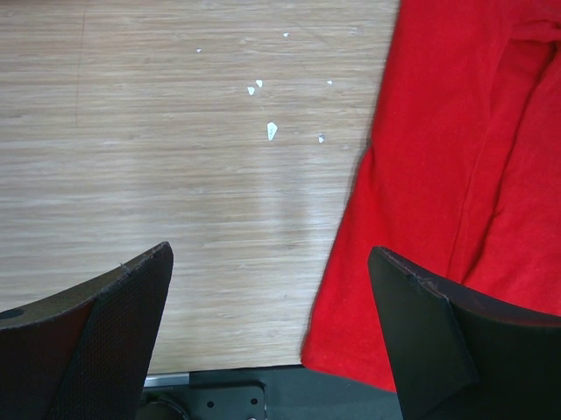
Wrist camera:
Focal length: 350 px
Q: The surface at (415, 255) to the surface at (274, 149), how far?
A: Approximately 16.7 cm
Q: The surface at (406, 20) to the surface at (32, 369), how far?
A: Approximately 36.5 cm
Q: The surface at (301, 24) to the surface at (56, 76), how far?
A: Approximately 22.6 cm
Q: Looking at this photo, what's the depth of the surface at (274, 149)?
A: Approximately 31.9 cm
Q: Distance of the surface at (32, 369) from camera < 20 cm? Write 1 for yes and 0 for no.
A: 1
Q: what is distance of the surface at (415, 255) to the camera
A: Approximately 32.7 cm
